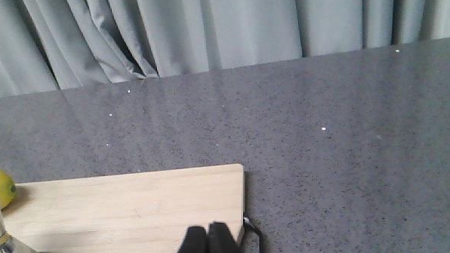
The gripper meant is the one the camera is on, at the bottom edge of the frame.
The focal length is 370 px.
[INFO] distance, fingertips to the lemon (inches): 17.3
